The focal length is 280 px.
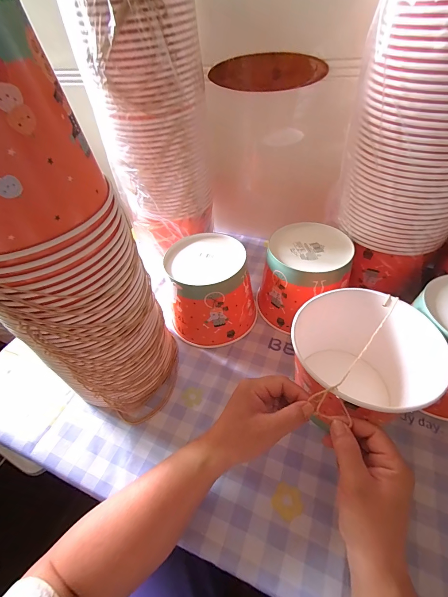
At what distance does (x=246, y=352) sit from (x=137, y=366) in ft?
0.60

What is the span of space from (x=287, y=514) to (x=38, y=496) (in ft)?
4.00

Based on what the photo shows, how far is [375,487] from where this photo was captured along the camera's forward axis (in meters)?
0.24

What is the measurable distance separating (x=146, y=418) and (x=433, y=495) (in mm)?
370

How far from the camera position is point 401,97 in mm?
305

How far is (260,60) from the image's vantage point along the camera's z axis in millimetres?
449

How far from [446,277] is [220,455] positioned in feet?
1.22

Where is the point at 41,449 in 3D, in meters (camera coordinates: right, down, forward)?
(-0.252, 0.209, 0.387)

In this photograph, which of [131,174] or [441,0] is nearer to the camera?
[441,0]

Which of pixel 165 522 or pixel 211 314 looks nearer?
pixel 165 522

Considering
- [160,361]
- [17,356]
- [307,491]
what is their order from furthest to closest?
[17,356], [160,361], [307,491]

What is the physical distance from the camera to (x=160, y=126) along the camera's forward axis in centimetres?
40.5

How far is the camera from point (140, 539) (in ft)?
0.89

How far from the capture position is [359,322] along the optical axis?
0.39 m

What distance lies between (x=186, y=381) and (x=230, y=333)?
0.11m

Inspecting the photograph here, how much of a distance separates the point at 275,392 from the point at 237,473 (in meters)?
0.14

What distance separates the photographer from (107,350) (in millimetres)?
331

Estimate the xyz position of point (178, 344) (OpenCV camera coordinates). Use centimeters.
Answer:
(-8.0, 8.1, 49.2)

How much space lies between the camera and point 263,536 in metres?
0.31

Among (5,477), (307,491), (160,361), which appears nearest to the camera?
(307,491)

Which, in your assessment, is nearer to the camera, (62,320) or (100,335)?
(62,320)

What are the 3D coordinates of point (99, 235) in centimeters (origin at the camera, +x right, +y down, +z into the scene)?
(-11.6, -5.9, 26.1)

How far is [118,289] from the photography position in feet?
0.99
